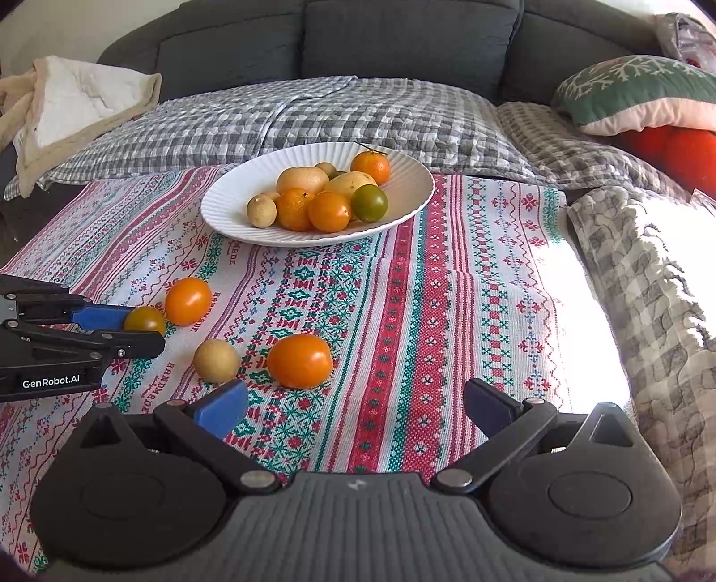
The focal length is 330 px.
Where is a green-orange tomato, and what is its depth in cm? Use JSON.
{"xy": [144, 320], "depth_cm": 19.6}
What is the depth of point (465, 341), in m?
0.200
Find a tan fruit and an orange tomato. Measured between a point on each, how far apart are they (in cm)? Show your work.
Tan fruit: at (216, 361), depth ≈ 17.6 cm
Orange tomato: at (300, 361), depth ≈ 17.1 cm
Offset across the image ≈ 5.0 cm
Depth offset = 17.6 - 17.1 = 0.5 cm
Straight-line distance = sqrt(offset across the image^2 + depth offset^2) = sqrt(5.0^2 + 0.5^2) = 5.0 cm
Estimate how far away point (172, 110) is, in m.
0.710
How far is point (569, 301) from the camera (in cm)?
21.2
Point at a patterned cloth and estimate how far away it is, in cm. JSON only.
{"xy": [403, 314], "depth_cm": 21.8}
